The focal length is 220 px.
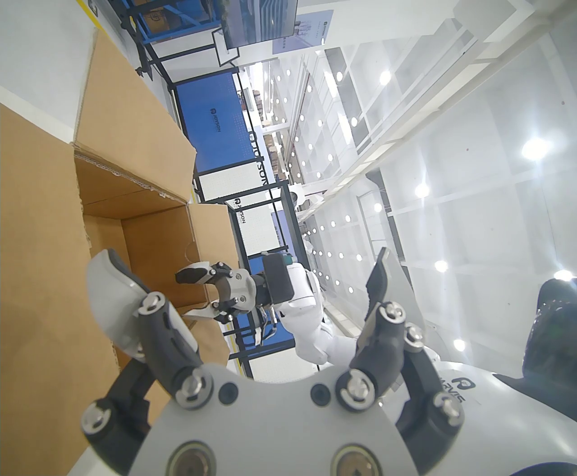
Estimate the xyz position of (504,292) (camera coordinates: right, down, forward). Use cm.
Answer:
(385.7, 84.9, 336.6)

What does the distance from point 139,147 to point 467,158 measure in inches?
193.21

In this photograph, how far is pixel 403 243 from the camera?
16.399 ft

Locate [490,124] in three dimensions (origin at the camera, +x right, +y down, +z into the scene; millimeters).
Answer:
(3369, -1848, 3104)

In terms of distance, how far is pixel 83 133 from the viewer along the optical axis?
0.183 m

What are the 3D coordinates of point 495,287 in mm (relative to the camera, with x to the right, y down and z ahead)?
(3792, 791, 3477)

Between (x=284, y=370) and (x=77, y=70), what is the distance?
3.818 m

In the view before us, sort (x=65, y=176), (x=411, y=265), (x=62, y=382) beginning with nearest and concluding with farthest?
(x=62, y=382) < (x=65, y=176) < (x=411, y=265)

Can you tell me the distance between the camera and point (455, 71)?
9.937ft

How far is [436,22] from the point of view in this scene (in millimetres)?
2851

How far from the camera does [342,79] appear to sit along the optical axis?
4.874 meters

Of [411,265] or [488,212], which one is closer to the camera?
[488,212]

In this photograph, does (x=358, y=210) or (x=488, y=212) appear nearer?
(x=488, y=212)

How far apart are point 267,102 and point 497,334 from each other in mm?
6830

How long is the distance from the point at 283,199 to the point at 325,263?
6030mm

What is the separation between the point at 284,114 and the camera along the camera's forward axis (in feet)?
18.338

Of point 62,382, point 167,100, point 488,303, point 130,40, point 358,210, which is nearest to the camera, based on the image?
point 62,382

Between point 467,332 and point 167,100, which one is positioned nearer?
point 167,100

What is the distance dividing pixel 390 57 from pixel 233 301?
18.554 feet

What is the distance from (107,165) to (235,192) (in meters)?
3.086

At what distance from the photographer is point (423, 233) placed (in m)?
4.483

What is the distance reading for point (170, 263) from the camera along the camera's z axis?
48.6 centimetres

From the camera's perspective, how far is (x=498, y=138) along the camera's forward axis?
120.12 inches
